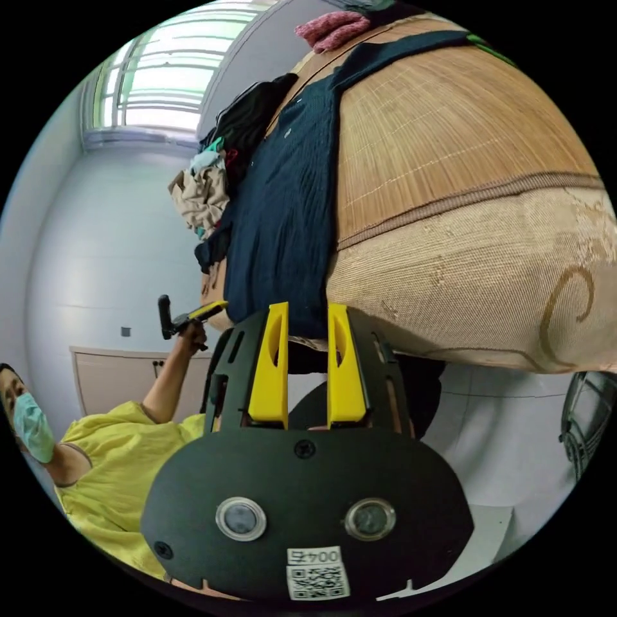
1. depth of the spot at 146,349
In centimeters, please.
204.0 centimeters.
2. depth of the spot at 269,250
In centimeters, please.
39.5 centimeters.
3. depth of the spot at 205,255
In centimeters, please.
121.4 centimeters.
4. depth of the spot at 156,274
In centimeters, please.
210.3 centimeters.
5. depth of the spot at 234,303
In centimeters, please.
61.0 centimeters.
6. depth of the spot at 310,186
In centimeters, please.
28.9 centimeters.
